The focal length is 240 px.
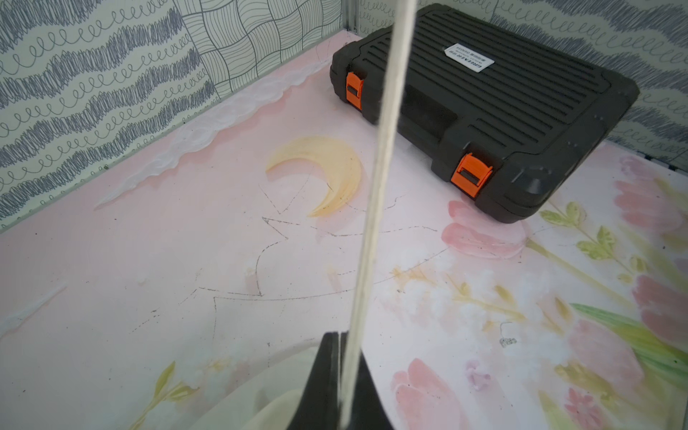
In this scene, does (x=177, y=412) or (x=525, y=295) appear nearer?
(x=177, y=412)

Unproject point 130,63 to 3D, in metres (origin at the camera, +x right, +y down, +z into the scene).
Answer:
(-0.327, -0.214, 0.376)

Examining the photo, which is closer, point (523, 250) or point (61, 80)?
point (523, 250)

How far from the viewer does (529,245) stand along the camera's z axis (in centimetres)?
29.9

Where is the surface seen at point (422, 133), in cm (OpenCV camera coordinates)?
(11.5, -9.8, 33.6)

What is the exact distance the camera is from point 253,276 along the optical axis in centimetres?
29.7

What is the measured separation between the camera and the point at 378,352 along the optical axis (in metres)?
0.250

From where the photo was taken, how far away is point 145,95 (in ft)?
1.353

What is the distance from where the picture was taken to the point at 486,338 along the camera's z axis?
25.0cm

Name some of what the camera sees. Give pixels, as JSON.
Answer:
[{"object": "thin pale drawstring cord", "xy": [377, 193]}]

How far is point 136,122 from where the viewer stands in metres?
0.425

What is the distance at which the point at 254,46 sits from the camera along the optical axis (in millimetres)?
505

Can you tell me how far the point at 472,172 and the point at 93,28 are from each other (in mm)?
535

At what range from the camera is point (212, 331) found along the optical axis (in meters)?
0.268

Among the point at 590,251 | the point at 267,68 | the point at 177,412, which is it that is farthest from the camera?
the point at 267,68

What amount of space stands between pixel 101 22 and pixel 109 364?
16.22 inches

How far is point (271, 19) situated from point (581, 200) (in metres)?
0.615

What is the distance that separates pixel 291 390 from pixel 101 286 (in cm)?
27.0
